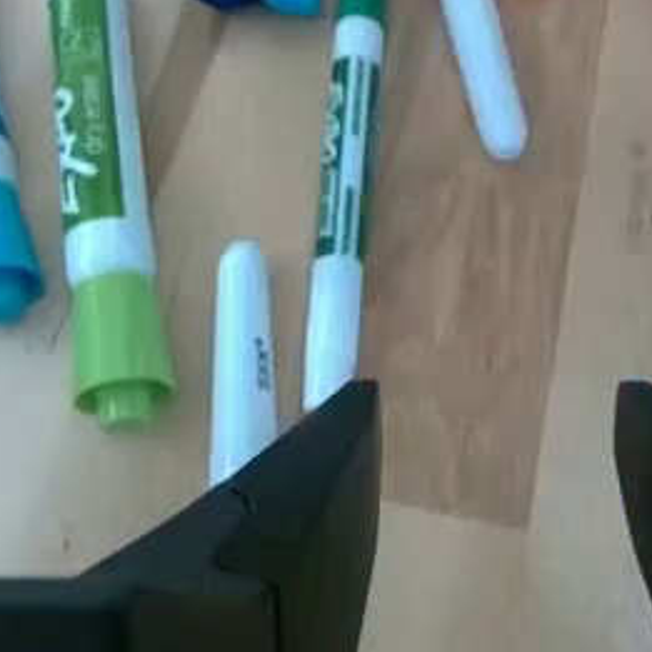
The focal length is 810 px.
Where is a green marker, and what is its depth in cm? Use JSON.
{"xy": [116, 318], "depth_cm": 14.7}
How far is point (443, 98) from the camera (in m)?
0.184
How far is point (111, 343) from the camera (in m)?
0.145
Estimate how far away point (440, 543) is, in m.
0.142
